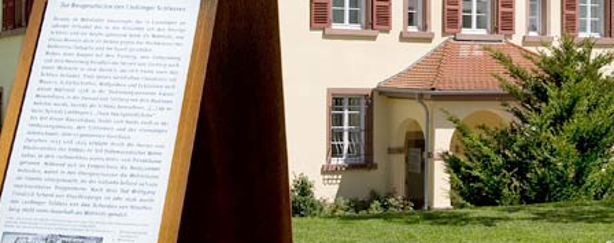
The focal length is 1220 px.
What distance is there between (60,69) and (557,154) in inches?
584

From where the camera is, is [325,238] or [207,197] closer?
[207,197]

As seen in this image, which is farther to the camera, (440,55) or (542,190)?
(440,55)

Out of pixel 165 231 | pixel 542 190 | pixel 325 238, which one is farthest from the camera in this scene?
pixel 542 190

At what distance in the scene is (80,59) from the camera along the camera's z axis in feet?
18.3

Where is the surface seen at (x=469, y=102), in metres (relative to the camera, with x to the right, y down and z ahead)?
(3.22, -0.38, 24.07)

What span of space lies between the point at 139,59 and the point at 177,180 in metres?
0.62

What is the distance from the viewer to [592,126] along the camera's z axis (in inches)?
768

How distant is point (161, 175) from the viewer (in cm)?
530

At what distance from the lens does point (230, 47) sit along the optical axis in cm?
633

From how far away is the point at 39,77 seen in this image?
5.59m

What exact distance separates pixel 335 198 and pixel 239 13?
18707 mm

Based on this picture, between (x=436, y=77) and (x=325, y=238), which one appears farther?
(x=436, y=77)

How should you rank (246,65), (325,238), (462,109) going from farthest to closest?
(462,109)
(325,238)
(246,65)

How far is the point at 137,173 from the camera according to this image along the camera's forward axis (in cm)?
534

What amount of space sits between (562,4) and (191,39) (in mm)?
22188

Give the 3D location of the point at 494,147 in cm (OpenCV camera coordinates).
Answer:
(307, 43, 1991)

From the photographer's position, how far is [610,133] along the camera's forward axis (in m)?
19.9

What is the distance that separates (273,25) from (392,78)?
1903 cm

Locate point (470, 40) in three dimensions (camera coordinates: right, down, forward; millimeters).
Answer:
(3481, -1722, 25791)

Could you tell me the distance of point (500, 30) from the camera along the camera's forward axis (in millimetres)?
26110

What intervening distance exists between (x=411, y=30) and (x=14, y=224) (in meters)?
20.4

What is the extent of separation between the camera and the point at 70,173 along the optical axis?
5.40 meters
